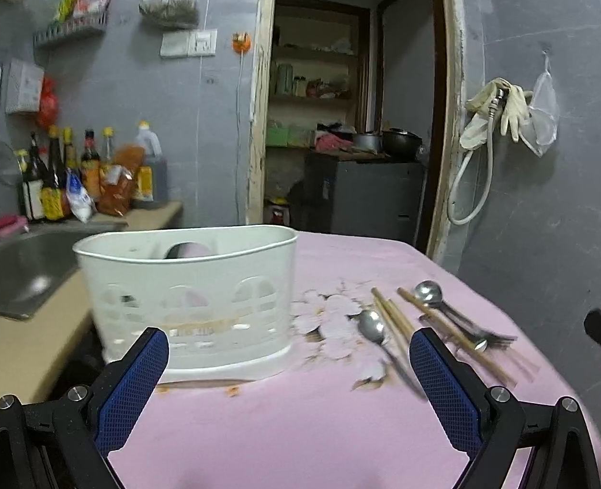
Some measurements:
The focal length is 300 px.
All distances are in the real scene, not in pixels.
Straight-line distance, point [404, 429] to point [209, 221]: 818 mm.
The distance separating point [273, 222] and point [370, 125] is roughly 1024 mm.
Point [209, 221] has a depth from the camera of 890 mm.
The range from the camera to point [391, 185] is 1354 mm.
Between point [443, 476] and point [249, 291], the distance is 212 mm.
